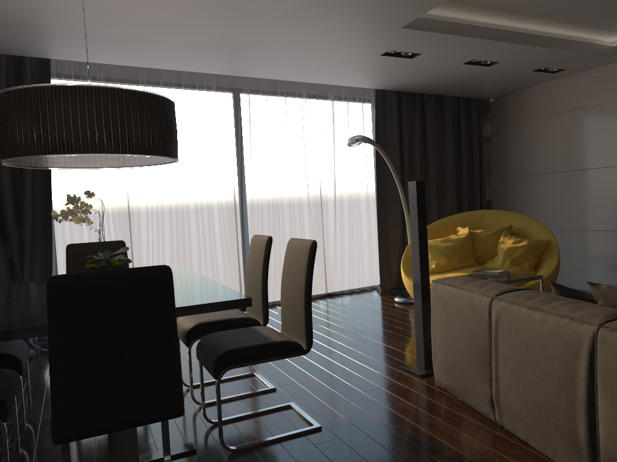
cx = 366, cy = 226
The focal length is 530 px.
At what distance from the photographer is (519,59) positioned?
17.4 ft

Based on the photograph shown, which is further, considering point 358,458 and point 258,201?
point 258,201

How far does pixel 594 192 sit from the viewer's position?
5966 mm

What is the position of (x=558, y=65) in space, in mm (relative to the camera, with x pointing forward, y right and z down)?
(5630, 2042, -1707)

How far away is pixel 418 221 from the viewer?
3481 millimetres

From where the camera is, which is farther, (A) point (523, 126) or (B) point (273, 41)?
(A) point (523, 126)

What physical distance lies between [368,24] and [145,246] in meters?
3.13

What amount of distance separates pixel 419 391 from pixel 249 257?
1.40m

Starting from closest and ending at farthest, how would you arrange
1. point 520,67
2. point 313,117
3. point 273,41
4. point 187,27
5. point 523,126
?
point 187,27, point 273,41, point 520,67, point 313,117, point 523,126

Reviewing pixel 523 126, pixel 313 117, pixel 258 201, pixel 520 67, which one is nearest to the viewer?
pixel 520 67

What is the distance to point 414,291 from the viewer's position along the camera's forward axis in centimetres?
357

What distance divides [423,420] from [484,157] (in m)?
5.34

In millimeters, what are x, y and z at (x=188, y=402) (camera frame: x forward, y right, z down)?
(3182, -1069, 1061)

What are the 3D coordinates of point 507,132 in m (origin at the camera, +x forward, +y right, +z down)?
(7.24, 1.92, -1.27)

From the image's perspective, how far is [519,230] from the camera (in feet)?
17.7

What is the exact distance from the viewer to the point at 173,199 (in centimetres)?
549

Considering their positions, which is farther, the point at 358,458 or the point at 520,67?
the point at 520,67

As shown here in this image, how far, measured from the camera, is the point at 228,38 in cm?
419

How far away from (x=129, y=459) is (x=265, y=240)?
4.65 feet

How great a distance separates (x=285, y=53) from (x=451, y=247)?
2.38m

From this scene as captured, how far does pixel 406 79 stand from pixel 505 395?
4235 millimetres

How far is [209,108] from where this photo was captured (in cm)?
568

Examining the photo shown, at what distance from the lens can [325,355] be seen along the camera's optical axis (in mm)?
4029
